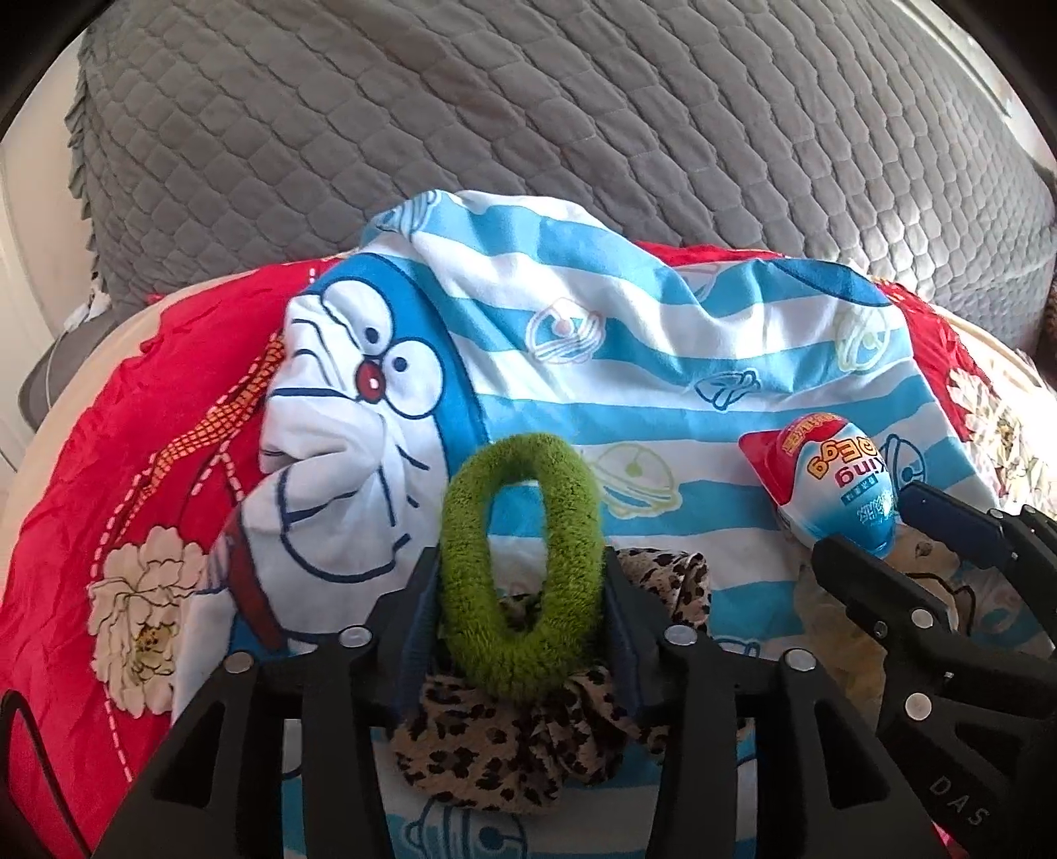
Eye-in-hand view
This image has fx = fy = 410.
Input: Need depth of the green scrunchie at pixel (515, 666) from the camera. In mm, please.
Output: It's roughly 91 millimetres from the lens.
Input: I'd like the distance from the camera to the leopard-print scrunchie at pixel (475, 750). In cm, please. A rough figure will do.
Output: 9 centimetres, roughly.
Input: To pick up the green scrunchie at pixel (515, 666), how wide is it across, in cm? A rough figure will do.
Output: Approximately 4 centimetres.
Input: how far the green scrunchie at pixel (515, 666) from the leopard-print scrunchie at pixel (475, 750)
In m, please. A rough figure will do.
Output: ~0.03 metres
